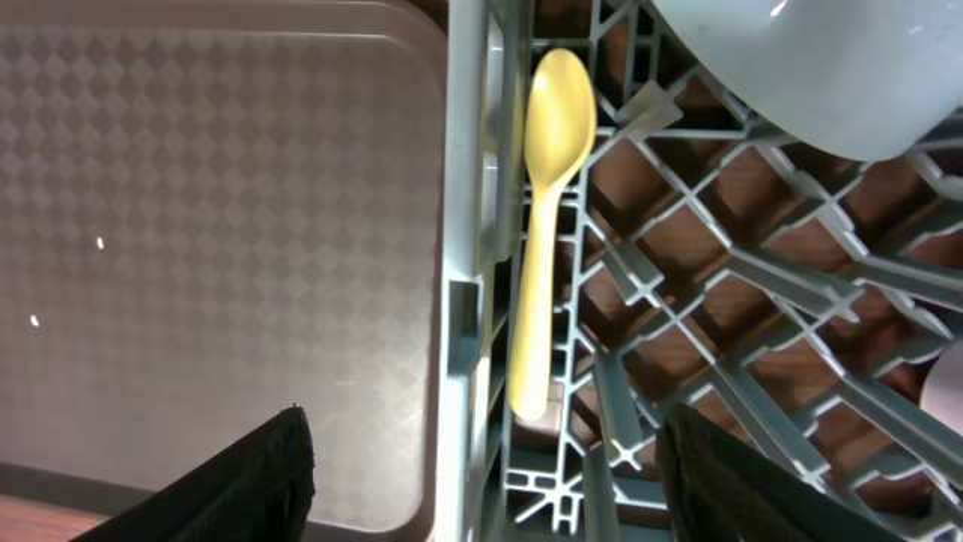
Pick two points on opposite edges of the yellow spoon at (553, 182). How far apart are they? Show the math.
Real size ≈ 15.9 cm
Opposite edges: (524, 422), (570, 51)
Size in the image = √((570 − 524)² + (422 − 51)²) = 374 px
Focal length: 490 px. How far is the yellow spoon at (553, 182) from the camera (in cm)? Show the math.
Distance = focal length × real size ÷ size in the image = 490 × 15.9 ÷ 374 = 20.8 cm
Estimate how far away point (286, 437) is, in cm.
8.7
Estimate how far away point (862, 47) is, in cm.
10.6
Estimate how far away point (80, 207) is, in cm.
27.5
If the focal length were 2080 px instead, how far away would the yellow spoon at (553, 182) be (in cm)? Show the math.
Distance = focal length × real size ÷ size in the image = 2080 × 15.9 ÷ 374 = 88.4 cm
